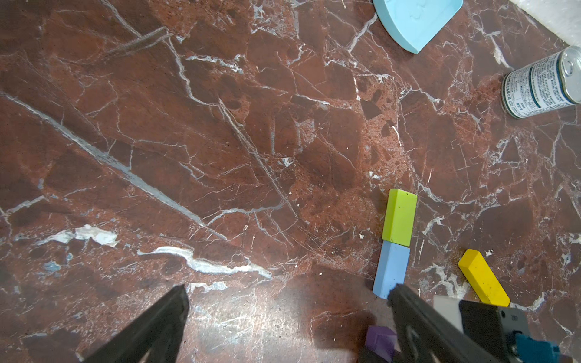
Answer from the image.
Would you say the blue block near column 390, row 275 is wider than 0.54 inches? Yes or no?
Yes
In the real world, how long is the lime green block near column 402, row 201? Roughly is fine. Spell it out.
Two inches
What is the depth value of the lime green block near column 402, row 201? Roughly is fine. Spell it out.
Ten inches
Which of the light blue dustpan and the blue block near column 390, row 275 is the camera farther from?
The light blue dustpan
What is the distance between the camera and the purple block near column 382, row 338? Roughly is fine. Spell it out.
Nine inches
